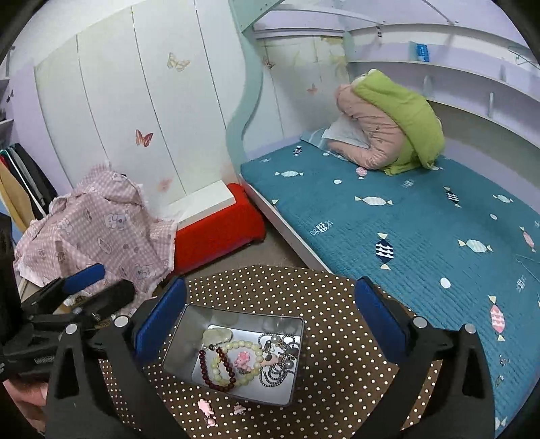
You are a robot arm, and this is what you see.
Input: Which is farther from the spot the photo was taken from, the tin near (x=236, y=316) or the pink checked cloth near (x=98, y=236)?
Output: pink checked cloth
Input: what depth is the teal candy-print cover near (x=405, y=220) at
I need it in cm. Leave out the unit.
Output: 69.6
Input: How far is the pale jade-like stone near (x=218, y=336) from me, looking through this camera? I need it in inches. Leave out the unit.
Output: 9.6
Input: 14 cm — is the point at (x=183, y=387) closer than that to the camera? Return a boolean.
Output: false
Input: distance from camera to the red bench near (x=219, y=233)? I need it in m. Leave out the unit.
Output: 1.197
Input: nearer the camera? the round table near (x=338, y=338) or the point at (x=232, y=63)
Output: round table near (x=338, y=338)
